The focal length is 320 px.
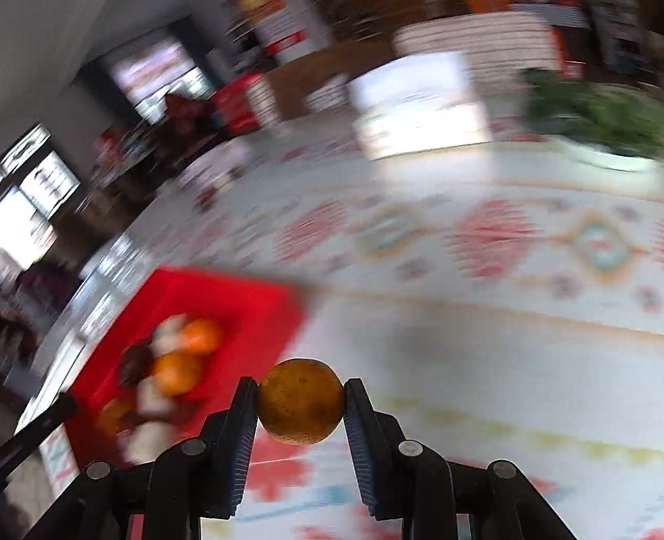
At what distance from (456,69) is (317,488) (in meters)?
0.412

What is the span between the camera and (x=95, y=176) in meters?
3.719

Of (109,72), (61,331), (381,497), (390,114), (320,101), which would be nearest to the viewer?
(381,497)

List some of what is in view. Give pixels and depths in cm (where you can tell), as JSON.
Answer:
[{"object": "orange", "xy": [300, 401], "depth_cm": 10.0}, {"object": "red tray", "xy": [261, 308]}]

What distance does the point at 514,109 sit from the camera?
1.186 feet

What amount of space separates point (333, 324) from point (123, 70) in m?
6.284

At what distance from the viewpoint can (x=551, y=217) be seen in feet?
0.700

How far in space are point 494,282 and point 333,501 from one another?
0.170 meters

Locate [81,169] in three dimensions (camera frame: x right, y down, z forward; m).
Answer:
(-3.819, -1.714, 3.706)

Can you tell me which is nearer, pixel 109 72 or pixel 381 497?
pixel 381 497

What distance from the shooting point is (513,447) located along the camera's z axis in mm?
124

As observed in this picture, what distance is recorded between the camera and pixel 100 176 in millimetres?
3669

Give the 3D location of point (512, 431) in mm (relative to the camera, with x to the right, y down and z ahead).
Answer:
(96, 79, 130)

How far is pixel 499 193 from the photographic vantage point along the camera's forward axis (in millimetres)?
258

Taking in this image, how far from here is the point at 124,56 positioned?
12.706ft

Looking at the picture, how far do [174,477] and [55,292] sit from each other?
53.70 inches

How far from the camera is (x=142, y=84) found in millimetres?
4278

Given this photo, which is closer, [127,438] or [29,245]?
[127,438]
